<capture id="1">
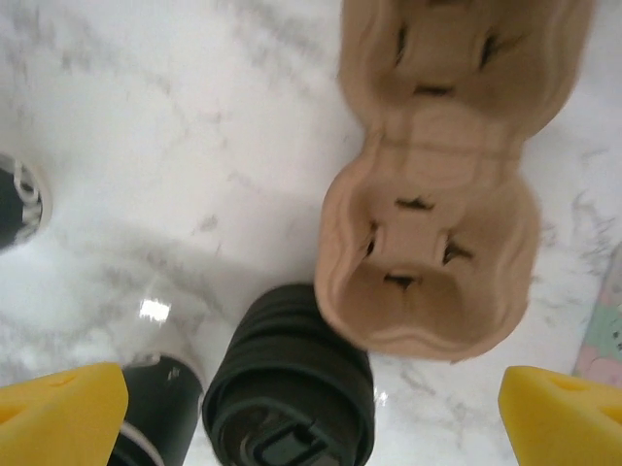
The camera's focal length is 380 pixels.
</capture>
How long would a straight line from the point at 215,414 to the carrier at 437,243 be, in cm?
15.2 cm
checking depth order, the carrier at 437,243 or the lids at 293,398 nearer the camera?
the lids
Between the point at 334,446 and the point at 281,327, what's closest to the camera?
the point at 334,446
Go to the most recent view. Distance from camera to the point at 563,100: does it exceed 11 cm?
yes
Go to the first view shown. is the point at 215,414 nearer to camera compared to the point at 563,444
no
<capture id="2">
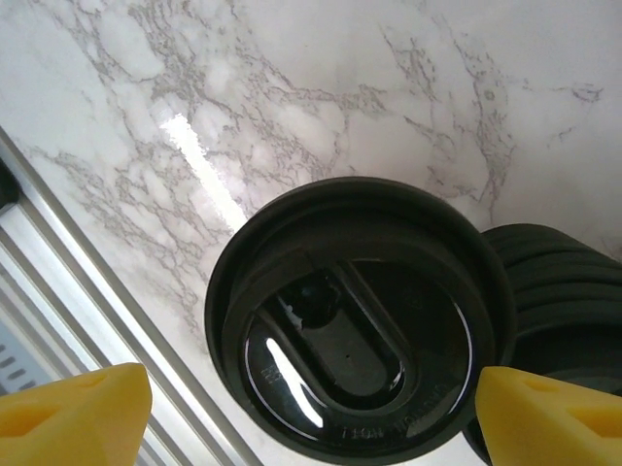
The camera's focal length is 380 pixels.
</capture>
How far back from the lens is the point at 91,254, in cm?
24.0 cm
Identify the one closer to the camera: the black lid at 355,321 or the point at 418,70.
the black lid at 355,321
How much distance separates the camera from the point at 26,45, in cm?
20.6 cm
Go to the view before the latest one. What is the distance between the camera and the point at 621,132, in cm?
24.0 cm
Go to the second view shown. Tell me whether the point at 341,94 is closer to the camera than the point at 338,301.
no
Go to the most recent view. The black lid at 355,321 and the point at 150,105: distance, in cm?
17.6 cm
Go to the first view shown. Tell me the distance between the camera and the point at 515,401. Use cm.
8.7 cm
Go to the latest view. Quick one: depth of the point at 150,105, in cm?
20.8 cm
